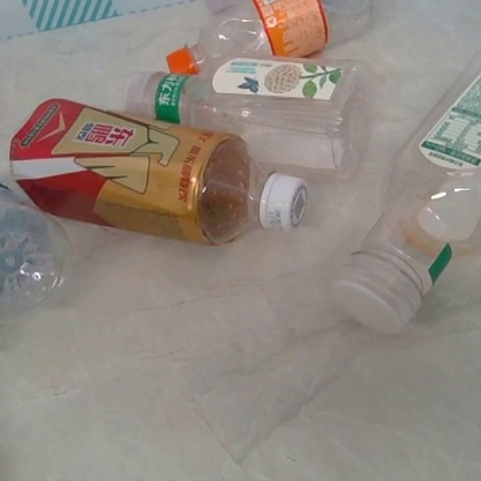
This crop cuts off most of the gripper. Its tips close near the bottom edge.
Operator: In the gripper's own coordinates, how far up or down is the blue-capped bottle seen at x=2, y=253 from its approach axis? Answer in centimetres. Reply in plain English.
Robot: In gripper coordinates, the vertical correction needed to align with the blue-capped bottle seen at x=2, y=253 is 4 cm down.
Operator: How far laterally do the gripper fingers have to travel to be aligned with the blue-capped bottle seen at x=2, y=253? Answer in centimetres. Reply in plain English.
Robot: Taken left-right from the claw, the blue-capped bottle seen at x=2, y=253 is located 14 cm left.
